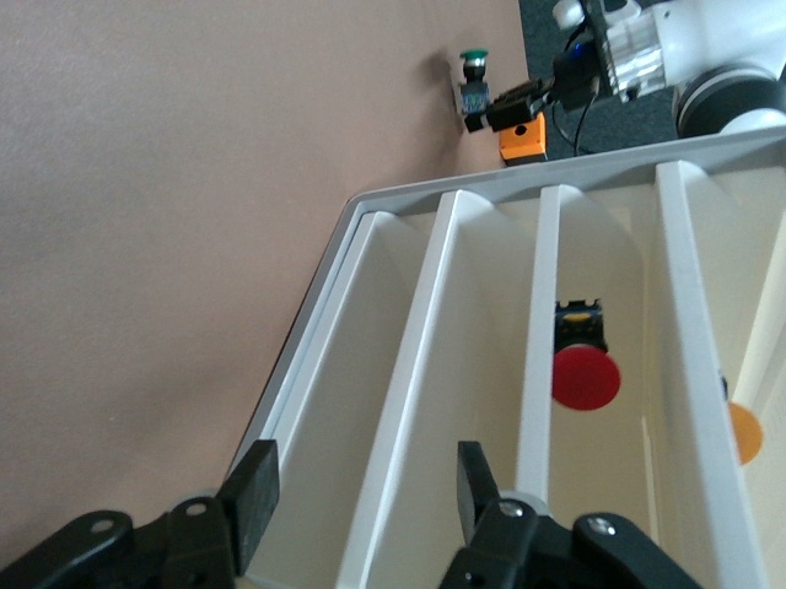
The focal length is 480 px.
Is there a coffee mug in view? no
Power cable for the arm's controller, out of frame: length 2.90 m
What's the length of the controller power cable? 2.90 m
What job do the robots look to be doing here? They seem to be sorting push buttons into the slots of a divided bin.
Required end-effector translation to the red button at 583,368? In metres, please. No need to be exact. 0.11 right, 0.02 up, 0.09 forward
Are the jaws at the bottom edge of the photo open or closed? open
